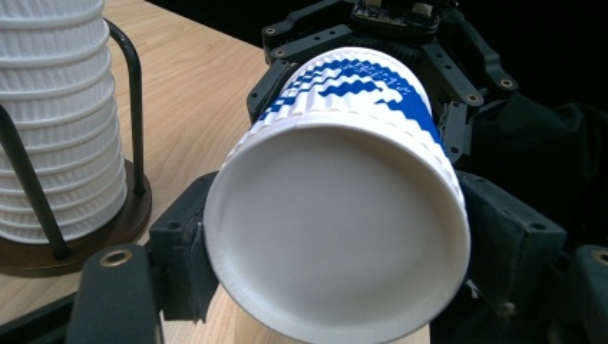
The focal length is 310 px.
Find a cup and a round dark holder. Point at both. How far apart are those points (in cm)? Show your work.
Cup: pixel (336, 225), depth ≈ 7.1 cm
Round dark holder: pixel (56, 258), depth ≈ 18.7 cm
Offset across the image ≈ 16.3 cm
Depth offset = 18.7 - 7.1 = 11.6 cm
Distance = √(offset across the image² + depth offset²) = √(16.3² + 11.6²) = 20.0 cm
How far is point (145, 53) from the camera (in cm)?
41.3
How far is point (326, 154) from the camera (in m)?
0.066
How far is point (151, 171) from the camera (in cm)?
27.2
